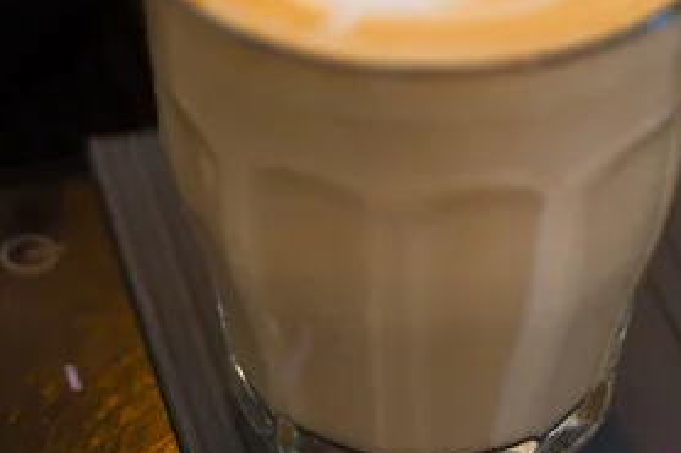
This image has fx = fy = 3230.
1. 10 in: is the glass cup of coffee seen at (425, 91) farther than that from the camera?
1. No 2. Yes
2
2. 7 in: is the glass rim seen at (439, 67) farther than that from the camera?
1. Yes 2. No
1
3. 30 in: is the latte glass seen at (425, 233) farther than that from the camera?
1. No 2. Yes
1
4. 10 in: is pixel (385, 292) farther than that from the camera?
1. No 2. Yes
2
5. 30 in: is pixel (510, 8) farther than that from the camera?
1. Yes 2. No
2
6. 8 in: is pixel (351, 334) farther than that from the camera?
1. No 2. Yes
2
